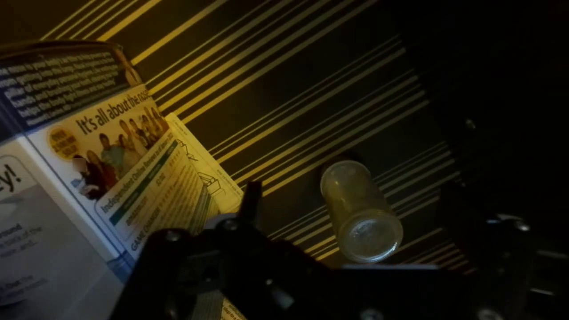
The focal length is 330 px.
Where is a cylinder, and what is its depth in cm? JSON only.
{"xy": [368, 228], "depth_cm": 21.8}
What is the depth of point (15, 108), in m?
0.130
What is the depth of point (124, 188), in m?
0.172
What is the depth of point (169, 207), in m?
0.208
